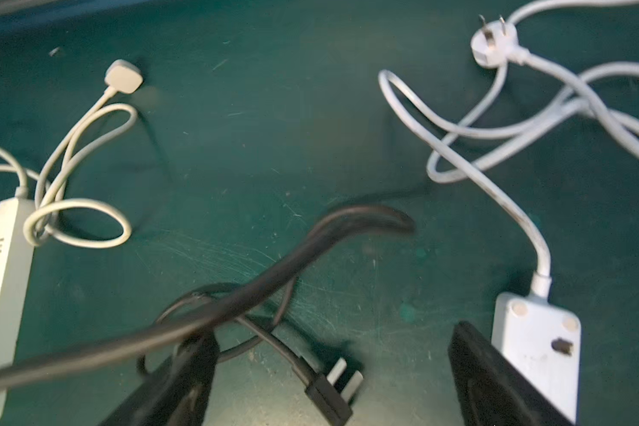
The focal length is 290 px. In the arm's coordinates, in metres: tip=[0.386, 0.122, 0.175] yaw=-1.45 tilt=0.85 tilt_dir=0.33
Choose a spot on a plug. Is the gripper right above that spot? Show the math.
Plug: pixel (331, 402)
Spot straight below the gripper: (372, 320)
Gap right in the image ≈ -0.030 m
Gap up in the image ≈ -0.051 m
Image right, in the arm's axes = (cos(yaw), sin(yaw)) = (cos(-1.45), sin(-1.45)) = (0.121, -0.993)
Image up, in the arm's axes = (-sin(yaw), cos(yaw)) = (0.993, 0.121)
Move = gap right * image right + gap up * image up = -0.030 * (0.121, -0.993) + (-0.051) * (0.993, 0.121) = (-0.054, 0.024) m
Goal = tip + move = (0.386, 0.122) + (-0.054, 0.024) = (0.332, 0.146) m
Distance to move = sqrt((-0.054)^2 + 0.024^2) = 0.059 m
Lined up (within 0.02 m)? 0.059 >= 0.02, so no
